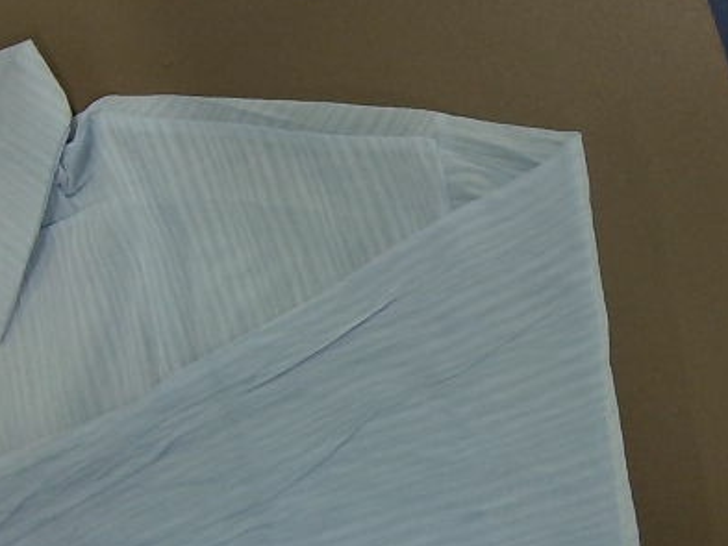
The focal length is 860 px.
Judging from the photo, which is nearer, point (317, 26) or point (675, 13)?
point (675, 13)

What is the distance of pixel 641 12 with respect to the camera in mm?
304

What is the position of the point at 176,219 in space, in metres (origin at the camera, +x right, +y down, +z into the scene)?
(-0.076, -0.022, 0.356)

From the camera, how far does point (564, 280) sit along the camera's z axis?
297 millimetres

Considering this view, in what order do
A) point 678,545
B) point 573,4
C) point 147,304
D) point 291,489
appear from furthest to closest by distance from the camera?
1. point 147,304
2. point 291,489
3. point 573,4
4. point 678,545

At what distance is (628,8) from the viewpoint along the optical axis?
1.001 ft

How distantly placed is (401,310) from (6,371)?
175 mm

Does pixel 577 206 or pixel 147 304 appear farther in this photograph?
pixel 147 304

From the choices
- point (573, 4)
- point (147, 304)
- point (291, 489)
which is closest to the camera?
point (573, 4)

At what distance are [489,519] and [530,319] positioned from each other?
7.2 centimetres

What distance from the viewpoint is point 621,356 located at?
0.30 meters

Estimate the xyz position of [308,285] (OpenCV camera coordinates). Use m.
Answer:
(-0.021, 0.005, 0.337)

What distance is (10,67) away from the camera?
0.38 meters

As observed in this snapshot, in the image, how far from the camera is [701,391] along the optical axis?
0.29 metres

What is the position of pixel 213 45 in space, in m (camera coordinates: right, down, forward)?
(-0.062, -0.094, 0.357)

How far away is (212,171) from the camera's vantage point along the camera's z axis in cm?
35.3

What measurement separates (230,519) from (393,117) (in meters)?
0.17

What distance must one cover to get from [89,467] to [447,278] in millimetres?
167

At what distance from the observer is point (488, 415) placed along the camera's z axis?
30.7 cm

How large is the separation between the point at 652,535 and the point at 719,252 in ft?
0.33

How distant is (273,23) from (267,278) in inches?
4.10

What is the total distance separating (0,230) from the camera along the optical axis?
1.246ft
